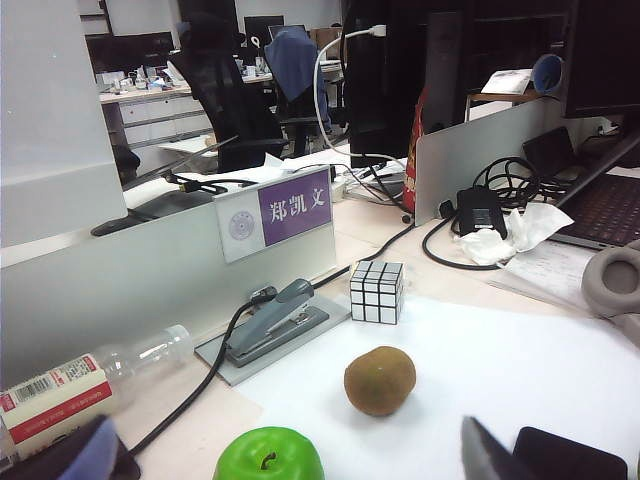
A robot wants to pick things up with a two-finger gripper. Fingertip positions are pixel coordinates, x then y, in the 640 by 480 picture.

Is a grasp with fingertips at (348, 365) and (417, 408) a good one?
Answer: Yes

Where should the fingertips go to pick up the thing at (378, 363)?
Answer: [[337, 379], [404, 412]]

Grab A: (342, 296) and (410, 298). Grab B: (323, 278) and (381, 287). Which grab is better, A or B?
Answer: A

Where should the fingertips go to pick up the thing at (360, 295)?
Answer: [[347, 290], [409, 295]]

